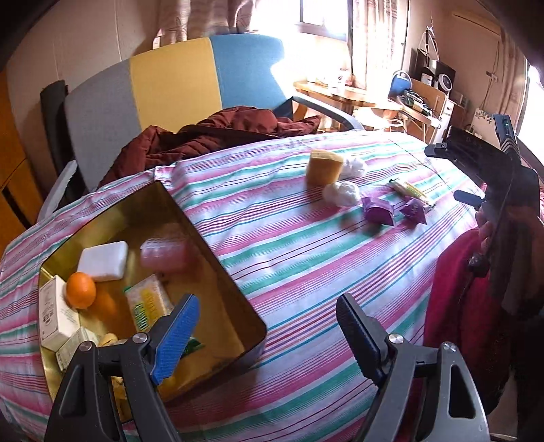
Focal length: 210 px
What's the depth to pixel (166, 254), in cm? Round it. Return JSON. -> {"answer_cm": 22}
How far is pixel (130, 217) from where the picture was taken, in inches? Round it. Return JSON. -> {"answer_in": 11}
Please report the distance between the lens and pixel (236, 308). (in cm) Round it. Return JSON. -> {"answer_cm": 22}
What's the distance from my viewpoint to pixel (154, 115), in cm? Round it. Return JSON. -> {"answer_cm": 70}
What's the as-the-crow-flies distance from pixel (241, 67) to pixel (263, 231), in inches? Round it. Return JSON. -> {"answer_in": 35}
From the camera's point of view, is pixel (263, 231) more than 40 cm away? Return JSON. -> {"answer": false}
